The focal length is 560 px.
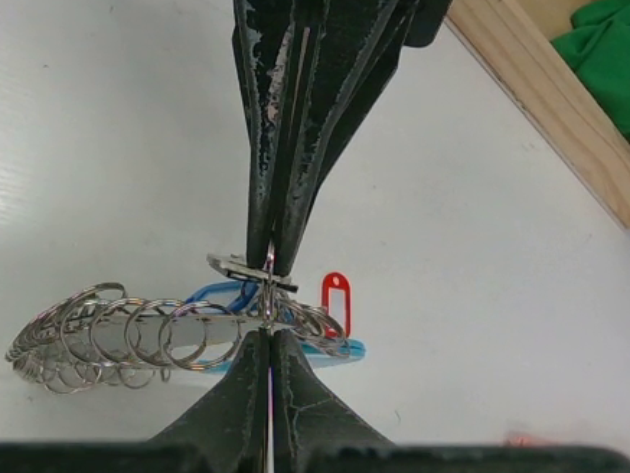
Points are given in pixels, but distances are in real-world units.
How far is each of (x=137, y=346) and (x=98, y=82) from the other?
0.218 meters

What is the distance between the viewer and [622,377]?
561mm

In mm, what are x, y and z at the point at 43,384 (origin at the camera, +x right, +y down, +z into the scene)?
(-132, 72, 260)

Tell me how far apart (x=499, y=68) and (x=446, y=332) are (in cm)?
25.4

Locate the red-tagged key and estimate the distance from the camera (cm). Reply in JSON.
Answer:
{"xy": [335, 297], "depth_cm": 37.9}

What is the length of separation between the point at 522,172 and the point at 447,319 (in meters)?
0.181

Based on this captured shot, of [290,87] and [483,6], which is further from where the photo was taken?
[483,6]

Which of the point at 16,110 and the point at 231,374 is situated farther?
the point at 16,110

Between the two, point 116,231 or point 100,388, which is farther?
point 116,231

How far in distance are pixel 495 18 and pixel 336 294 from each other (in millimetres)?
286

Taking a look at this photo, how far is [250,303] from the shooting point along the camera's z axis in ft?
0.494

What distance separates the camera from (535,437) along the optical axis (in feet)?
1.540

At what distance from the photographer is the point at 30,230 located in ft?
0.920

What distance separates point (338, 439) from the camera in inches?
3.08

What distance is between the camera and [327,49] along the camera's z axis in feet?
0.401

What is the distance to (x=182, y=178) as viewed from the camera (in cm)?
33.6

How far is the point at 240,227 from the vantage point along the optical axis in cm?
35.2

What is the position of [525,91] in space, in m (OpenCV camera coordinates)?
(0.193, -0.132, 0.540)

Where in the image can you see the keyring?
(116, 339)
